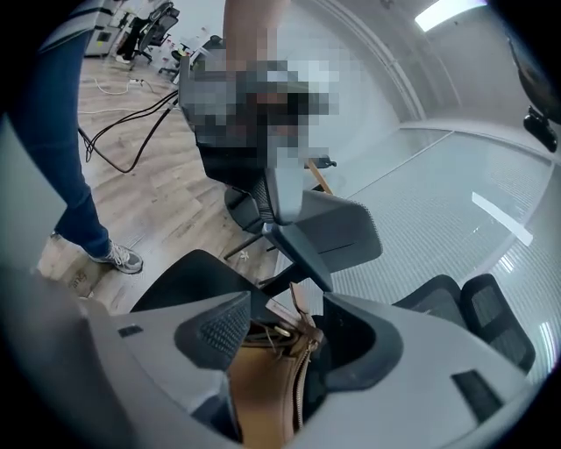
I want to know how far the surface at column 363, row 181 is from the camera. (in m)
about 1.245 m
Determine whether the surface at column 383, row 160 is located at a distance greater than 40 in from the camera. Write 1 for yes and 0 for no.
1
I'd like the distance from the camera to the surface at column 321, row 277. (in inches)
about 12.0 in
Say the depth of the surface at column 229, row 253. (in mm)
about 868 mm
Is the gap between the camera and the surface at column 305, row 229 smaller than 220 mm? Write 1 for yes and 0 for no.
0
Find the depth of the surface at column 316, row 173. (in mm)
about 604 mm
